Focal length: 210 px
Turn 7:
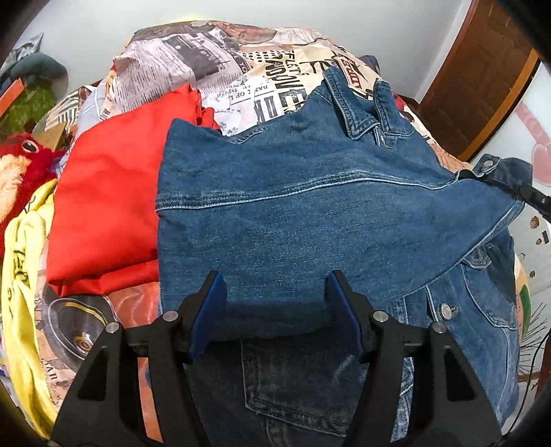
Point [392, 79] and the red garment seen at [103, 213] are 213.1 cm apart.
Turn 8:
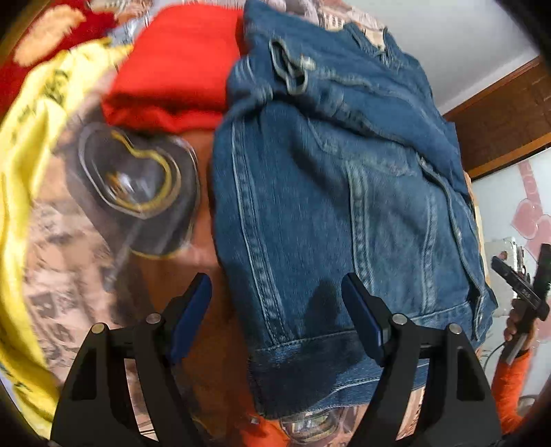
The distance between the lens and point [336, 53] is 17.9 cm.
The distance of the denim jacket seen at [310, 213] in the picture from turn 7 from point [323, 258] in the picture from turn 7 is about 3.4 cm.
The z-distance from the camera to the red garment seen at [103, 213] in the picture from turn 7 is 15.1 cm.
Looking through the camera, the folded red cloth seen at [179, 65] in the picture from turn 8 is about 12.7 cm away.
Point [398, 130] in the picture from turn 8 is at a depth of 16.4 cm.
